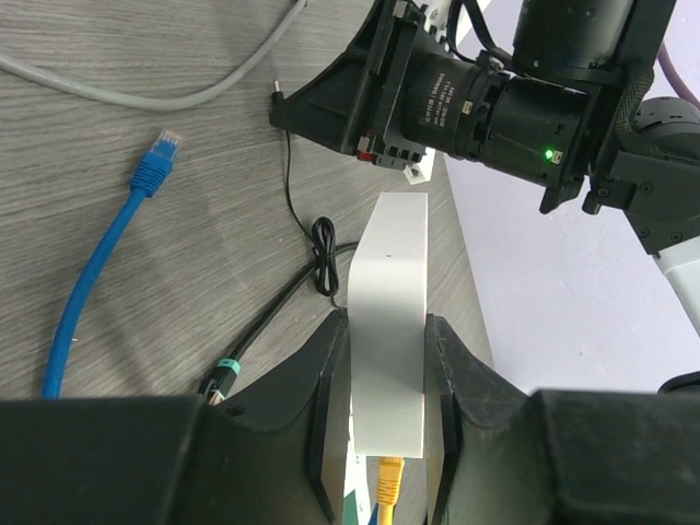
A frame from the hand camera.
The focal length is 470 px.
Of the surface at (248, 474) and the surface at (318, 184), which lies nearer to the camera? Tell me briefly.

The nearer one is the surface at (248, 474).

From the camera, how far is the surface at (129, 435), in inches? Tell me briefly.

1.3 inches or so.

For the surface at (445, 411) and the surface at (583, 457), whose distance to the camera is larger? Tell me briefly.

The surface at (445, 411) is further away.

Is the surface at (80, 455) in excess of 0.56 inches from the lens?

yes

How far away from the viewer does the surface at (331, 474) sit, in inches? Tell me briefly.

3.9 inches or so.

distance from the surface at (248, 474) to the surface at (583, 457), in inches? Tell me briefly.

The distance is about 1.4 inches.

